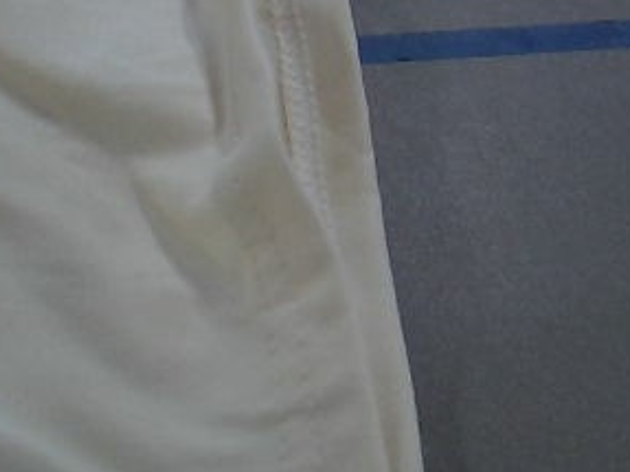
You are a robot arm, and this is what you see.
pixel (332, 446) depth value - 0.186 m
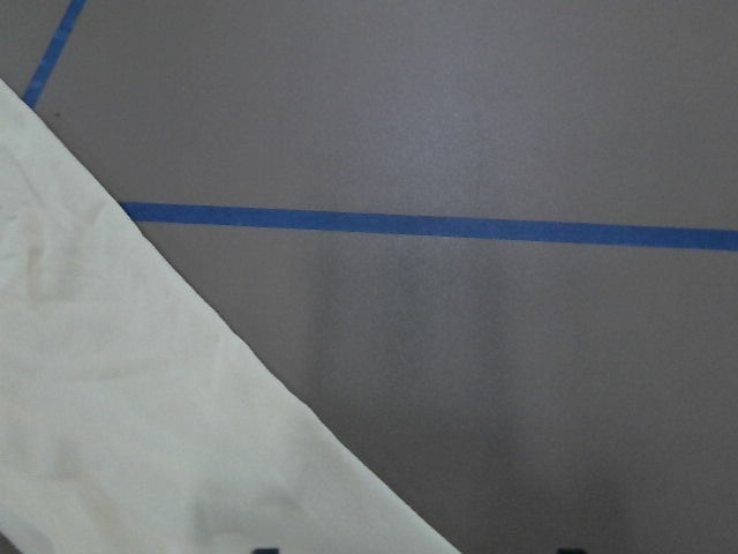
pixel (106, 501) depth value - 0.195 m
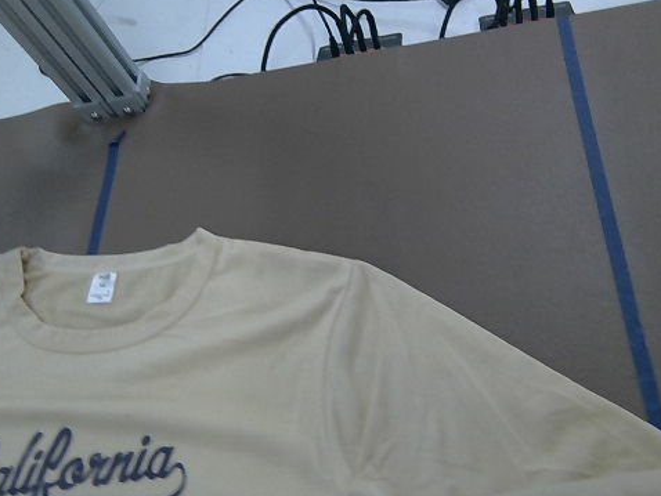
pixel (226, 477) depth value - 0.414 m
